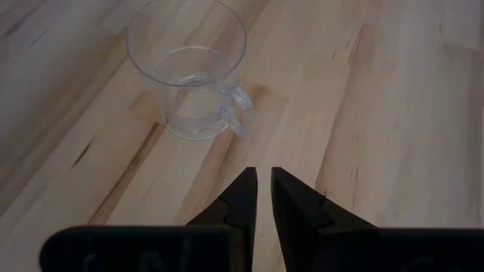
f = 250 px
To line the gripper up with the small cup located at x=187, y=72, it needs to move 6.4cm left.
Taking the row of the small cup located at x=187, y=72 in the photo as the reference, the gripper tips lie below it.
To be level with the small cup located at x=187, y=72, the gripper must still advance 14.6cm.
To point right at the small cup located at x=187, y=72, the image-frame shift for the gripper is up.
